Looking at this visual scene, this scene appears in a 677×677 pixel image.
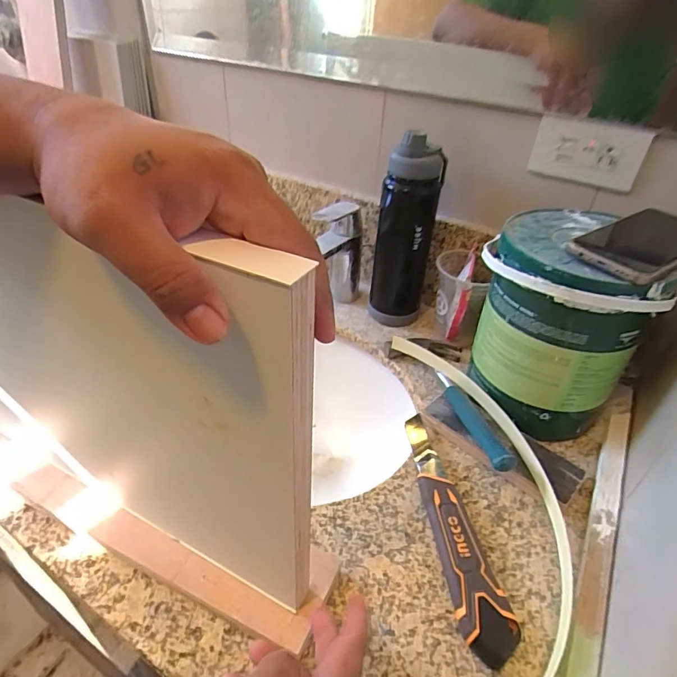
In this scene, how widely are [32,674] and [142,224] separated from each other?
53.81 inches

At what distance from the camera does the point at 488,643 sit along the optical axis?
35.4cm

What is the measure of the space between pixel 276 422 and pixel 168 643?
0.26 m

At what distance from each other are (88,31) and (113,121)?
926 millimetres

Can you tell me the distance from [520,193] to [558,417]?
30.8 cm

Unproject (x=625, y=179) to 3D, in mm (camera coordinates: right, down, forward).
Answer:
(356, -198, 562)

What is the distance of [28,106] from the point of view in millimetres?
190

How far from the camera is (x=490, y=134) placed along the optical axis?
1.983 ft

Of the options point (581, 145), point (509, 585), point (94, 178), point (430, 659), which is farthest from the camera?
point (581, 145)

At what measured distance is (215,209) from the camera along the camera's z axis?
0.619 feet

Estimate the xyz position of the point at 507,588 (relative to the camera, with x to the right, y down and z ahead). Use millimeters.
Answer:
(151, 223, 404)

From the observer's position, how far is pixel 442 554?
1.350ft

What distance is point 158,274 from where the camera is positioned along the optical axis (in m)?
0.17

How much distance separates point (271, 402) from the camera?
0.720 ft

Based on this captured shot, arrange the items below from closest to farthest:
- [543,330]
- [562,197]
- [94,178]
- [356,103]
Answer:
[94,178], [543,330], [562,197], [356,103]

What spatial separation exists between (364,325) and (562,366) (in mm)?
311

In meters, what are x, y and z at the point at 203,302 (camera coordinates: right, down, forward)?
(-0.054, -0.015, 0.181)

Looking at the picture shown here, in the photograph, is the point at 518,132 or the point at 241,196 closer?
the point at 241,196

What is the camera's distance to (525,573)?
1.354ft

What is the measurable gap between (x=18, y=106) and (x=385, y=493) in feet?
1.39

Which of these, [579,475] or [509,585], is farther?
[579,475]

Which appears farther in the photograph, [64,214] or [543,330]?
[543,330]

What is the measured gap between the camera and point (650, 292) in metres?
0.41
